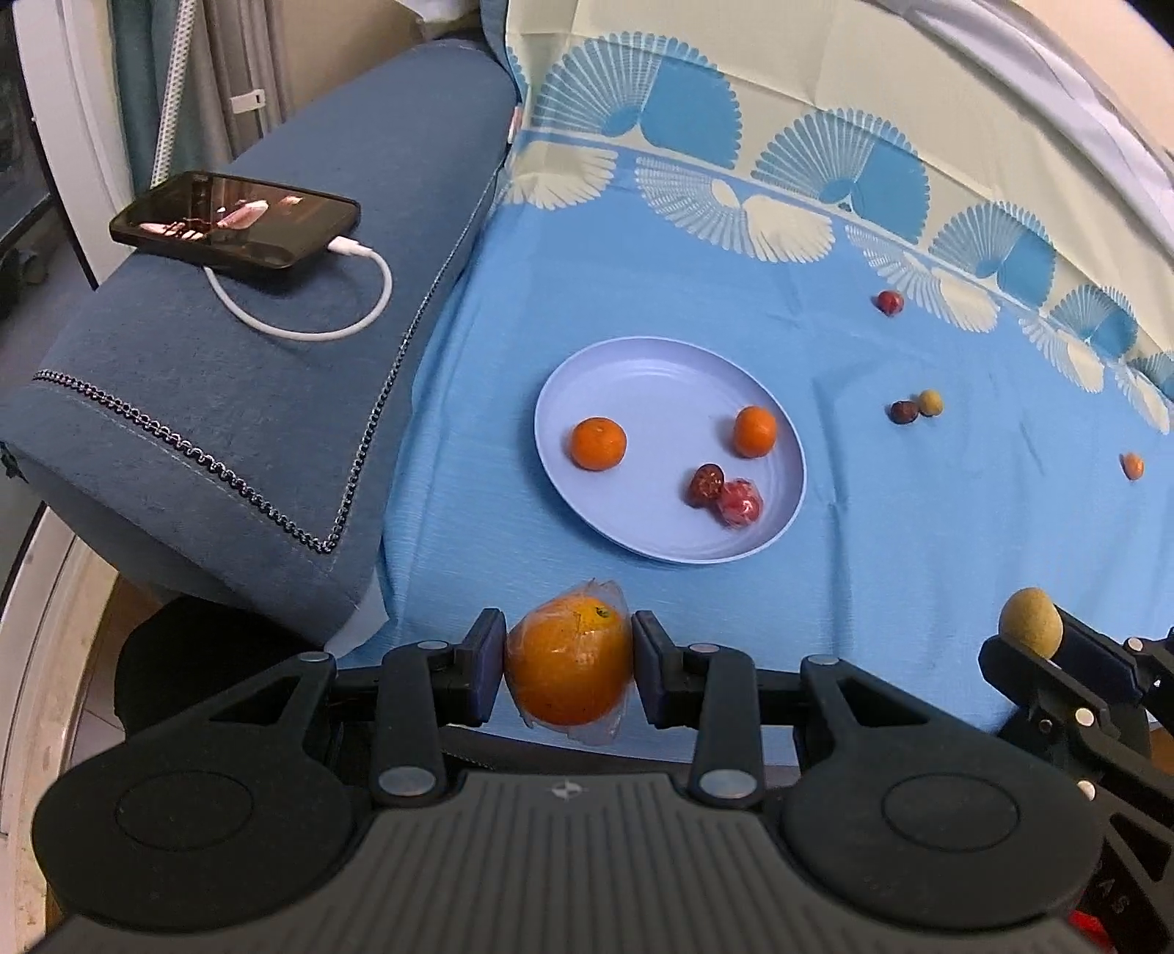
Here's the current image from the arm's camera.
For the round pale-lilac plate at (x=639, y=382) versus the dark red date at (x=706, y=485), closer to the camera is the dark red date.
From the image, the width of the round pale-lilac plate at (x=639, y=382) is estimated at 20 centimeters.
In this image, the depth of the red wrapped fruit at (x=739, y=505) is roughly 34 centimeters.
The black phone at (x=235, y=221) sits 23 centimeters from the camera.
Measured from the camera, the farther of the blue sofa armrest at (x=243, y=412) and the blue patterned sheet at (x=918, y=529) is the blue patterned sheet.
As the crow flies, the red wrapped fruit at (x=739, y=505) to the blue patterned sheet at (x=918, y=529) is 18 centimeters.
